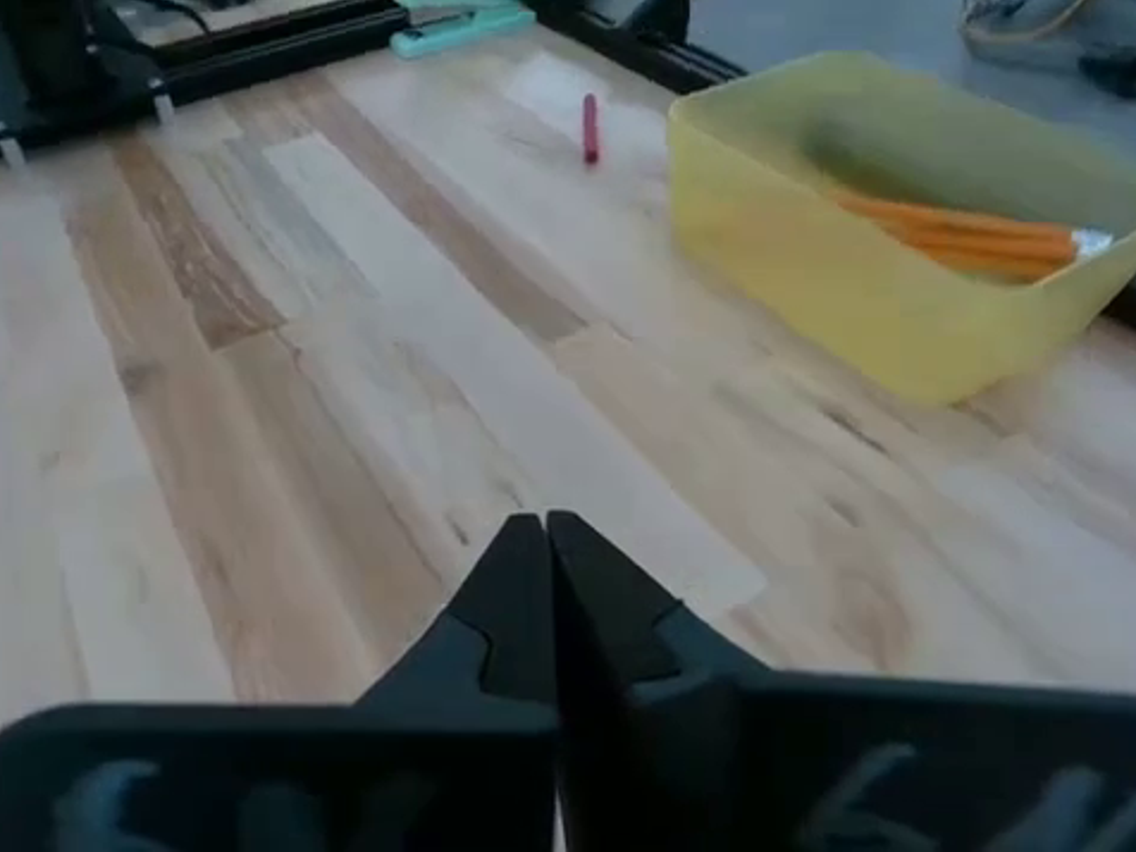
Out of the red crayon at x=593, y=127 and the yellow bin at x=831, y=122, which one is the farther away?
The red crayon
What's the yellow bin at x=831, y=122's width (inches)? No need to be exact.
8 inches
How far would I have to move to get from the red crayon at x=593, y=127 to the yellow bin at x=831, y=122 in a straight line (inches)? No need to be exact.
6 inches
